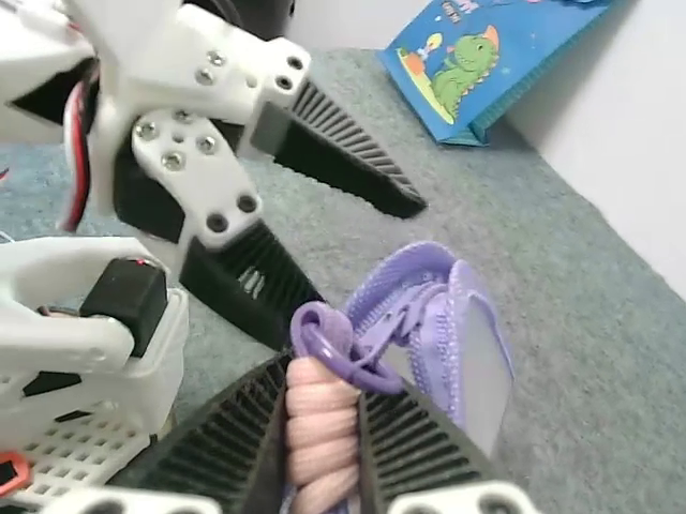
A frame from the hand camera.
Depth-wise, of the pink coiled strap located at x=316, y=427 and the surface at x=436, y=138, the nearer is the pink coiled strap located at x=316, y=427.
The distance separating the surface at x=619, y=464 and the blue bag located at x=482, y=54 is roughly 44.0 centimeters.
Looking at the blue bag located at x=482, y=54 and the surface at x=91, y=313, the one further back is the blue bag located at x=482, y=54.
